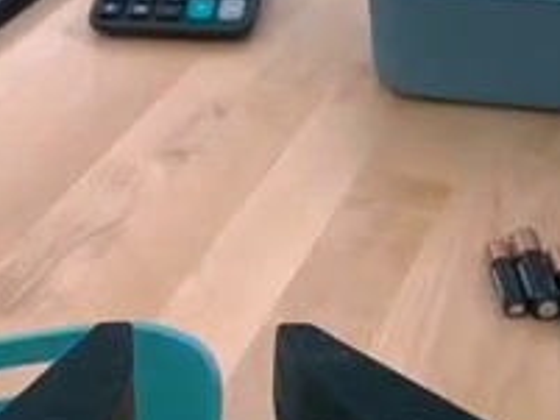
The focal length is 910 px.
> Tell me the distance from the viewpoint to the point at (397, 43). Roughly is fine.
roughly 0.54 metres
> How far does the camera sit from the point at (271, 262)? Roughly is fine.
roughly 0.46 metres
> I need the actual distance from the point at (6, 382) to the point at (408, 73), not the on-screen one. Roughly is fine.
roughly 0.30 metres
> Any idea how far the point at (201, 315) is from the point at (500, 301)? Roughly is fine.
roughly 0.14 metres
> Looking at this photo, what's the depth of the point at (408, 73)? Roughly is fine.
roughly 0.55 metres
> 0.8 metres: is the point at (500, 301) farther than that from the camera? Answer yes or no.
no
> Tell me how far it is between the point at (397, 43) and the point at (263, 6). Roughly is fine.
roughly 0.16 metres
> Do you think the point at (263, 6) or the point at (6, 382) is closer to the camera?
the point at (6, 382)
